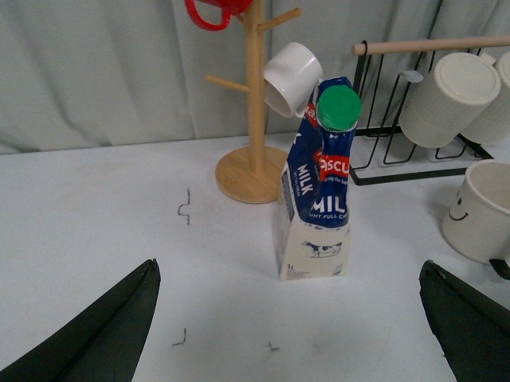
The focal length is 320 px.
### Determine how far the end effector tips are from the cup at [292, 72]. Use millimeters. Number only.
328

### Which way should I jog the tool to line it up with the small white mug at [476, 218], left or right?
right

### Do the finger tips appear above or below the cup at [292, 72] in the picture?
below

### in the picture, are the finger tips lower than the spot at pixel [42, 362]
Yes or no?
no

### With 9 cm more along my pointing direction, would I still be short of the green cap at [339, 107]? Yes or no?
yes

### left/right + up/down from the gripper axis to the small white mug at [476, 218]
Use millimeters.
right by 223 / down by 115

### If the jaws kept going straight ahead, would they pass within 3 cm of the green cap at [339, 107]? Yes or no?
no

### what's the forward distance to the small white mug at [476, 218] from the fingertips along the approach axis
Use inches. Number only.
7.7

